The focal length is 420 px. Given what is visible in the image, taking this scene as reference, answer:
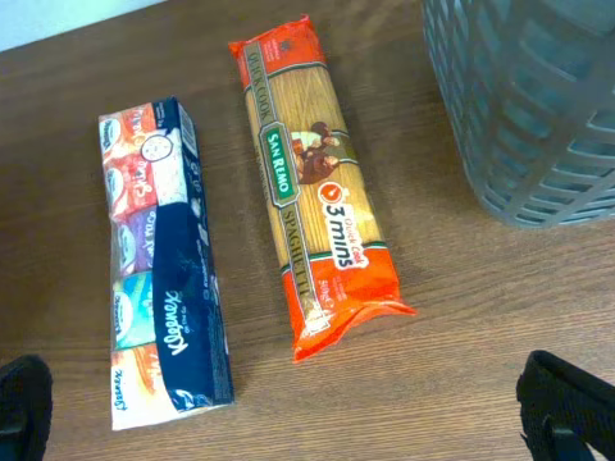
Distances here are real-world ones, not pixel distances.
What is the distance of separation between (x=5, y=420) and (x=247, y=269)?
281 mm

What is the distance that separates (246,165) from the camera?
39.4 cm

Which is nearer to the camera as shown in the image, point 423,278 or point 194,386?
point 194,386

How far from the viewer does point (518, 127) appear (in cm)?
18.2

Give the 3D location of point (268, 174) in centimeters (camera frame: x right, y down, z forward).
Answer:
(-3.3, -4.7, 34.9)

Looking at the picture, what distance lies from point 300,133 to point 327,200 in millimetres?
67

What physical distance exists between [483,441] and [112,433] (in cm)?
28.7

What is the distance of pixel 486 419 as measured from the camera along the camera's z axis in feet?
0.940

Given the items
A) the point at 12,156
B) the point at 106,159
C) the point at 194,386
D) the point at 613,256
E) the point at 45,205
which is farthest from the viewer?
the point at 12,156

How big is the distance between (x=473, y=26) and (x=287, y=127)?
194 mm

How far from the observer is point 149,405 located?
28.3 cm

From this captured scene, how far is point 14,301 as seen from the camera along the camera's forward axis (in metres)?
0.400

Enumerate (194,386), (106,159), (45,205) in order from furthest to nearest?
1. (45,205)
2. (106,159)
3. (194,386)

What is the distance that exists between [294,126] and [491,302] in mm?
212

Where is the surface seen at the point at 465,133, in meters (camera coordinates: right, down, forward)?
(0.104, -0.064, 0.272)

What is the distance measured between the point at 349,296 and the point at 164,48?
0.360 metres

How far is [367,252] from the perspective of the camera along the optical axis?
0.311 metres

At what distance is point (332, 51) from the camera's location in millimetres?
416

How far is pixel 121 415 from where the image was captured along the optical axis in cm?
28.7

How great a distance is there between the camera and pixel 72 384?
35.9 cm

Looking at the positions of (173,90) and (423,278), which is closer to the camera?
(423,278)

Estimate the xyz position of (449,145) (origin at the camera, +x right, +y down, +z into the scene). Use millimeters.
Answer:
(122, -74, 358)

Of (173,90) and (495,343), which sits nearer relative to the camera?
(495,343)
